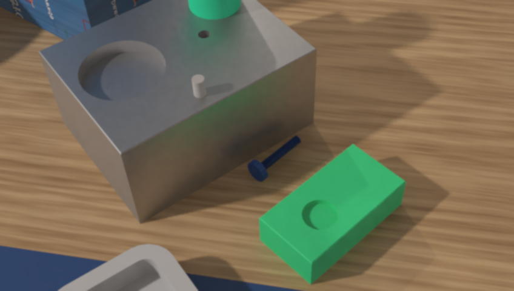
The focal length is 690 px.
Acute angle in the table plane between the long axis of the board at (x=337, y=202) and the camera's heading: 49°
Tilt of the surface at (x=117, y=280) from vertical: 0°
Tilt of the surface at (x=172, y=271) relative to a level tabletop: 0°
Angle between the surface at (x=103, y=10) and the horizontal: 90°
